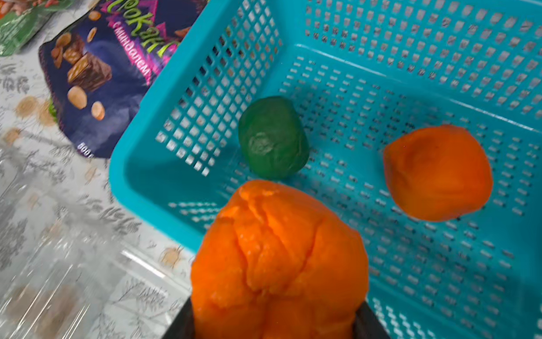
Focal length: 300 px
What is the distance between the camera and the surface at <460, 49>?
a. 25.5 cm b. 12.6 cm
a. 25.5 cm

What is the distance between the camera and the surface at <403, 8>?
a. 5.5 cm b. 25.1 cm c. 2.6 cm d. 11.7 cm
b. 25.1 cm

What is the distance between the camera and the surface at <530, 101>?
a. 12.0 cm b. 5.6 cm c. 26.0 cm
c. 26.0 cm

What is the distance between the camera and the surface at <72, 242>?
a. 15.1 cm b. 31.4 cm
b. 31.4 cm

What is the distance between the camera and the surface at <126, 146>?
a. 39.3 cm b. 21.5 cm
b. 21.5 cm

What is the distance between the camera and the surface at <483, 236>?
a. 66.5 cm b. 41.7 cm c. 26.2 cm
c. 26.2 cm

